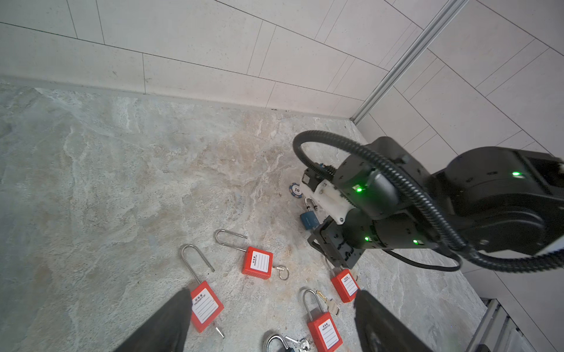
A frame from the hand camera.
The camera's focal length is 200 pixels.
### what is distance of the spot at pixel [340, 313] to the camera
Reply in plain English.
Looks like 362 millimeters.

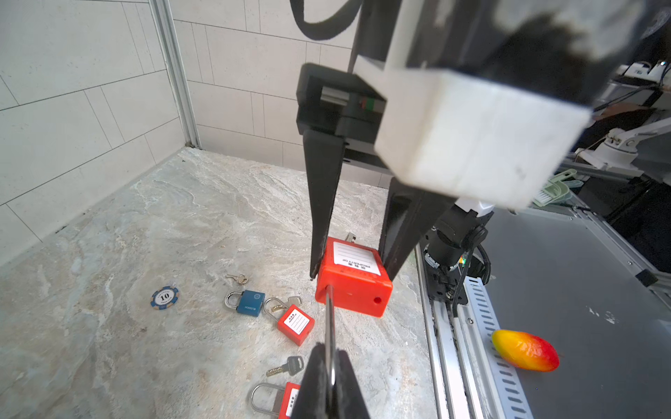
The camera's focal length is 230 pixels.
### what is distance of the spot at pixel [497, 274] to the camera
Reply in plain English.
Looks like 501 millimeters.

